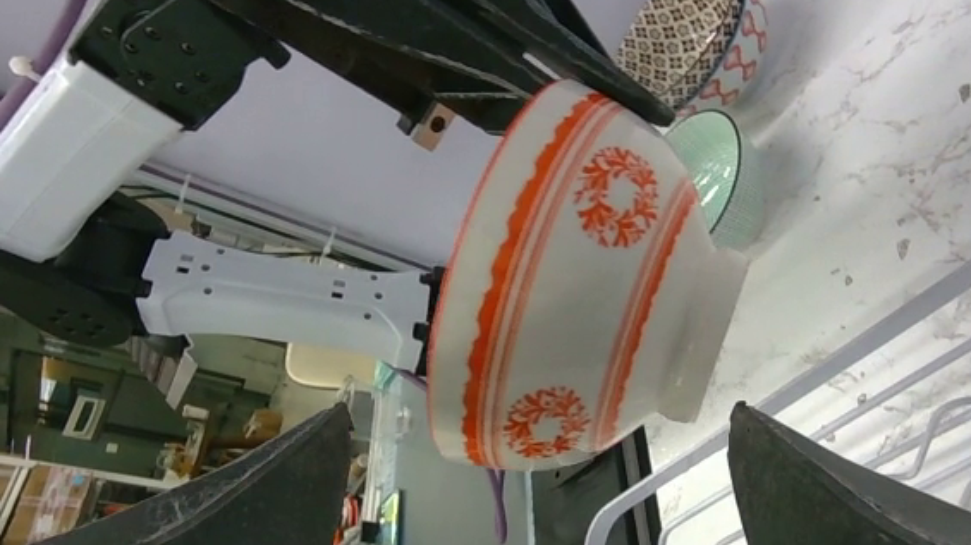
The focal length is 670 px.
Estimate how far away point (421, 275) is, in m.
0.52
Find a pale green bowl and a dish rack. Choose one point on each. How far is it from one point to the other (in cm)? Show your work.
Pale green bowl: pixel (719, 160), depth ~ 45.2 cm
Dish rack: pixel (968, 392), depth ~ 29.9 cm
Gap in the image plane ~ 16.0 cm
Depth gap = 45.2 - 29.9 = 15.3 cm
Distance = sqrt(gap in the image plane**2 + depth gap**2) = sqrt(16.0**2 + 15.3**2) = 22.1 cm
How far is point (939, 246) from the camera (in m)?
0.33
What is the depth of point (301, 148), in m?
0.77
